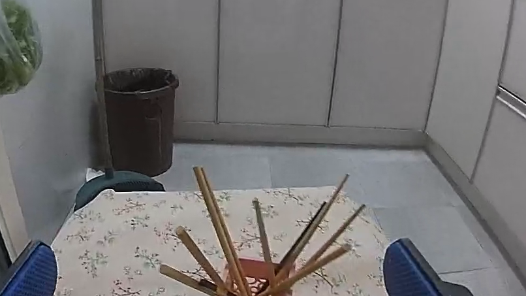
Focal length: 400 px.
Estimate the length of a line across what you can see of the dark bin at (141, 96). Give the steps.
Real size ≈ 20.4 cm
Edge pixels: (108, 122), (173, 122)
Size in the image = 173 - 108 = 65 px
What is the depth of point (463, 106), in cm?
116.3
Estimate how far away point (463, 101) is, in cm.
117.0
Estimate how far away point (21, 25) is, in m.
0.359
